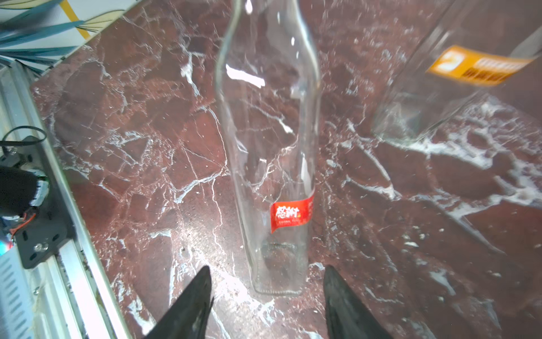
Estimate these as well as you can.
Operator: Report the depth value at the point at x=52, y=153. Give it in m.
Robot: 0.320 metres
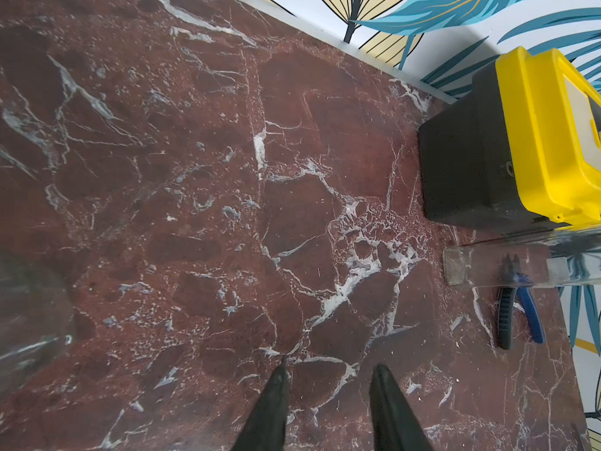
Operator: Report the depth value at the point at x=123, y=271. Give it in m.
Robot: 0.228 metres
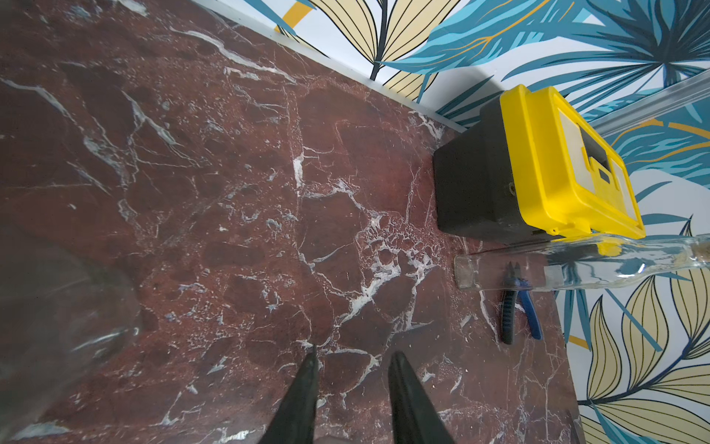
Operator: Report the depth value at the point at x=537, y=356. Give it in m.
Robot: 0.496 metres
